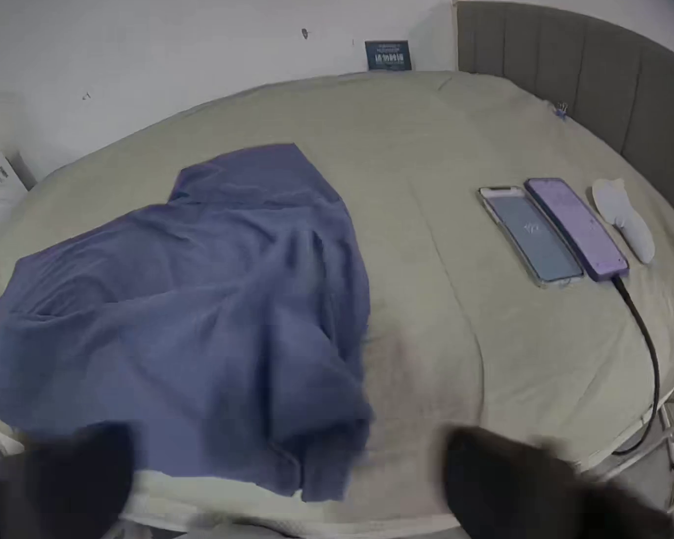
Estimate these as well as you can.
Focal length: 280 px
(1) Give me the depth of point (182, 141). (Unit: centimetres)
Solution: 52.9 cm.
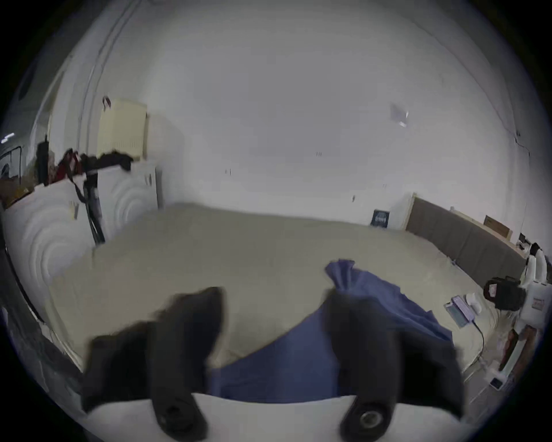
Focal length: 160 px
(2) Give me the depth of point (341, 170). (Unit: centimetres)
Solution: 111.1 cm.
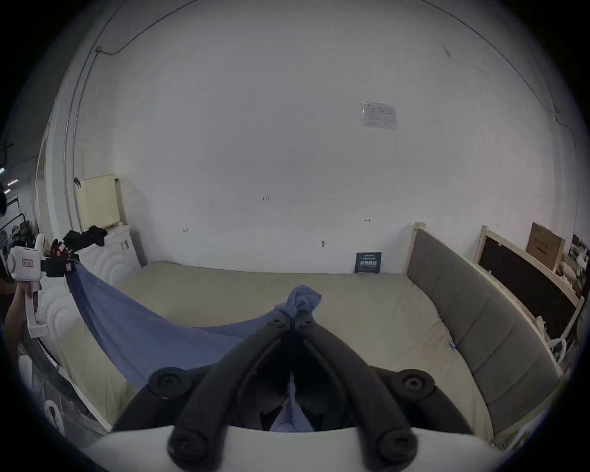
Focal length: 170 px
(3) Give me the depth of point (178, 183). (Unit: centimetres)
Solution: 100.0 cm.
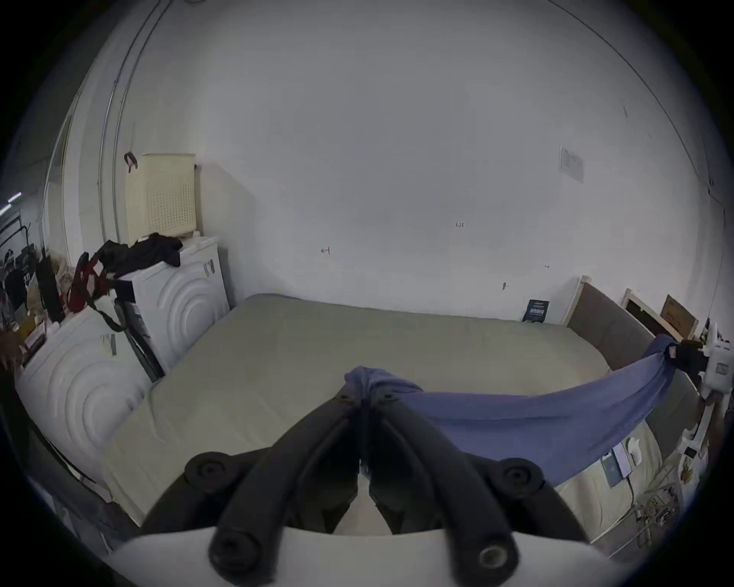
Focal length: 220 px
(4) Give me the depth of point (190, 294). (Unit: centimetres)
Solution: 78.7 cm.
